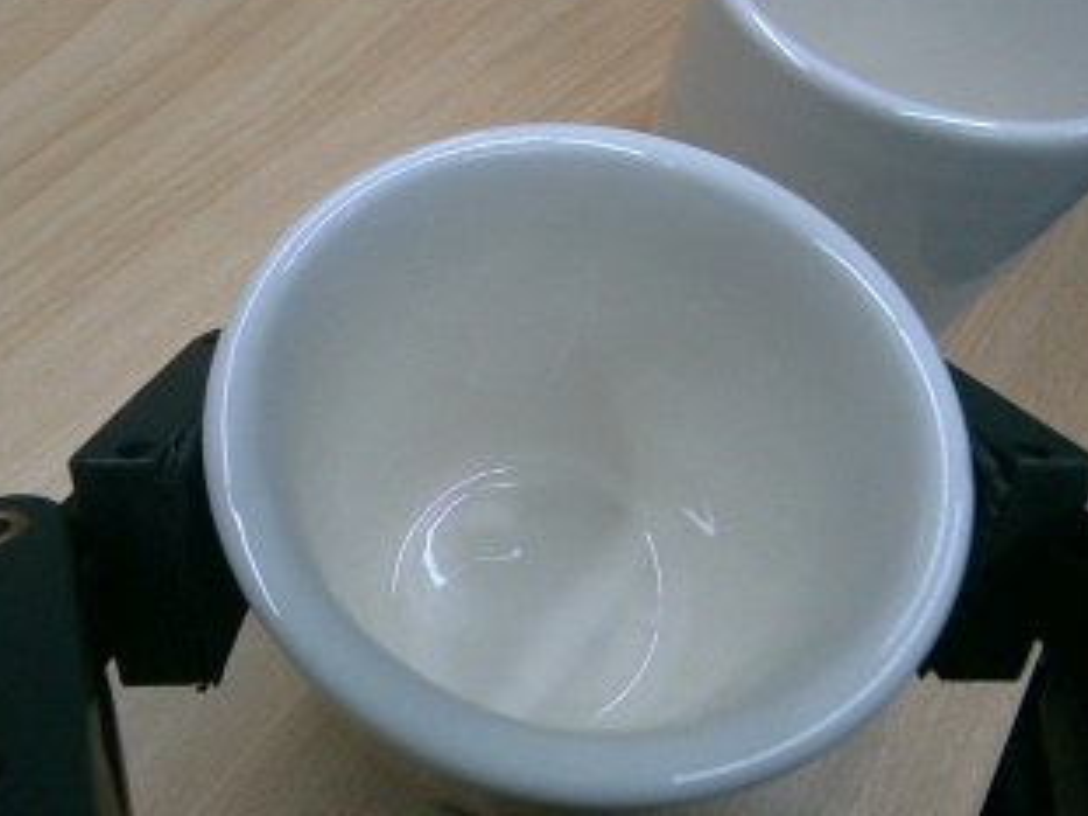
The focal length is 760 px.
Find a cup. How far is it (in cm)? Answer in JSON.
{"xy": [589, 471], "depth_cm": 11.3}
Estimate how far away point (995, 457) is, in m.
0.077
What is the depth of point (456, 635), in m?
0.103
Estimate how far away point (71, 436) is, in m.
0.134
